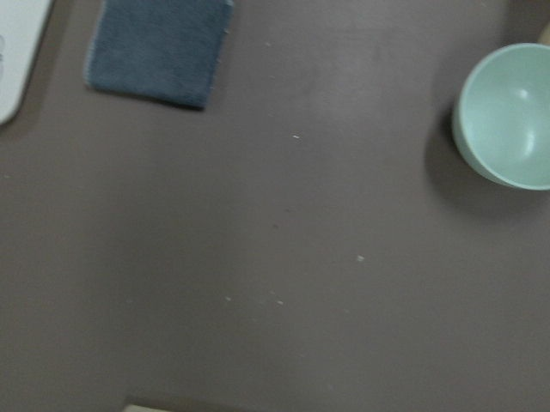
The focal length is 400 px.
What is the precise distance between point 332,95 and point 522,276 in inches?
10.25

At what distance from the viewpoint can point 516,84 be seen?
1.262 ft

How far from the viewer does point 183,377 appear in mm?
377

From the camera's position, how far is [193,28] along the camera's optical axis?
394 mm

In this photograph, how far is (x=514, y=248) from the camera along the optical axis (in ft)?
1.288

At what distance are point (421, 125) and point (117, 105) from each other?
30.6 cm

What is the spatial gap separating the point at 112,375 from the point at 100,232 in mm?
137

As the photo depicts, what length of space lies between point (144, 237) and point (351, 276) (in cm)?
20.5

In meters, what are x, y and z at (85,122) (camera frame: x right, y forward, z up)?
(-0.190, 0.396, 0.082)

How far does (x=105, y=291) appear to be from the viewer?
0.384 meters

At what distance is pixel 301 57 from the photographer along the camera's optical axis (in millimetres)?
406

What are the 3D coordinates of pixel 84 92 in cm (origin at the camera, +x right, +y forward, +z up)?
(-19.2, 39.9, 11.3)

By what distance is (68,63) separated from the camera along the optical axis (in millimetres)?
401

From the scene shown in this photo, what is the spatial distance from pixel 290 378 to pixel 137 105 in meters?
0.307

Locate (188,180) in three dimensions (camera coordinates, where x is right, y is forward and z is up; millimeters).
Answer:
(-86, 393, 24)

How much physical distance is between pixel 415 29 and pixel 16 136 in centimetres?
41.8

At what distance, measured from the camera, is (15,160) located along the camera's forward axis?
0.392 m

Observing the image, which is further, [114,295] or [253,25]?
[253,25]

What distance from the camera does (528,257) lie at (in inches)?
15.43
